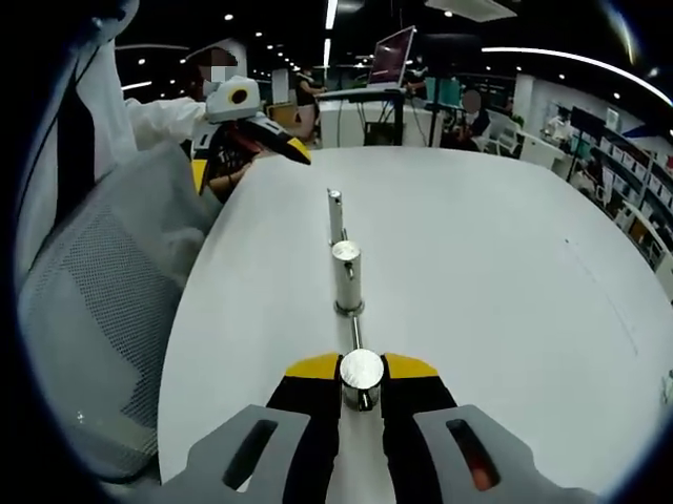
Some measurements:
I want the one farther from the camera, the spot at [528, 301] or the spot at [279, 370].
Answer:
the spot at [528, 301]
Work out how far the spot at [278, 315] is from the spot at [523, 235].
Answer:
13.9 inches
Need to know if the spot at [507, 290] is further from the camera than the spot at [523, 235].
Answer:
no
Which is at a greater distance from the camera, the spot at [259, 257] or the spot at [363, 67]?
Answer:
the spot at [363, 67]
The spot at [278, 315] is how far from the camera?
Answer:
7.2 inches
Report the point-to-point distance between the spot at [279, 370] and the spot at [528, 301].
Answer:
9.9 inches
